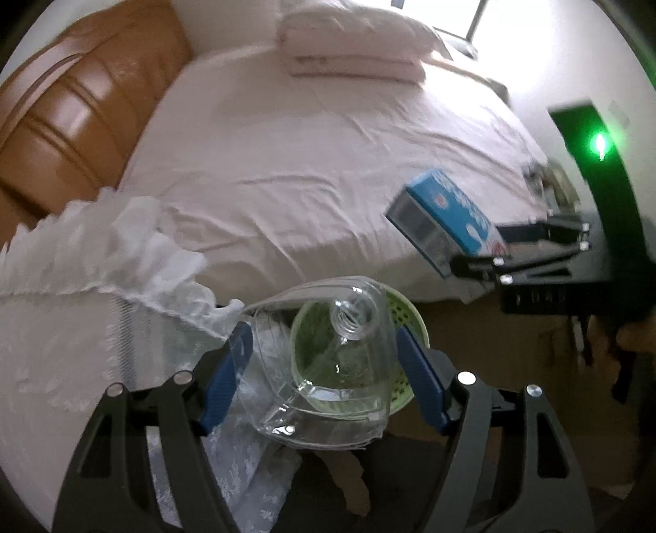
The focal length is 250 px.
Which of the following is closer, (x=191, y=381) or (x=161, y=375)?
(x=191, y=381)

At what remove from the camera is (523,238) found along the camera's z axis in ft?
0.561

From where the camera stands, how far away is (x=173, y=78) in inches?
31.91

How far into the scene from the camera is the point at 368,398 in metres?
0.117

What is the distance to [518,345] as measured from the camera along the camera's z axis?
0.935 metres

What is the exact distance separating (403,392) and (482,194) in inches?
24.88

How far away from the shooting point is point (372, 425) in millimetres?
108

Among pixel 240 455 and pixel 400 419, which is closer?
pixel 240 455

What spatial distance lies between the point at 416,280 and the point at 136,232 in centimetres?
58.6

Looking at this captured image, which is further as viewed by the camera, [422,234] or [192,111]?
[192,111]

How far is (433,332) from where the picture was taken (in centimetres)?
94.4

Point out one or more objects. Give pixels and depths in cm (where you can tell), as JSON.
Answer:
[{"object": "bin", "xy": [413, 324]}, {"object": "bottle", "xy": [328, 361], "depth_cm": 13.0}]

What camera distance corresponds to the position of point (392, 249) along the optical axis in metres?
0.551

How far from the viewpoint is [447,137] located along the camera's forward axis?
0.763 metres

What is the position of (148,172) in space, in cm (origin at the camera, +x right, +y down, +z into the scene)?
(-53.1, -28.7, 59.3)

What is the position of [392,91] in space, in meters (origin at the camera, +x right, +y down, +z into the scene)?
(0.297, -0.753, 0.864)

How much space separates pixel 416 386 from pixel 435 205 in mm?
139
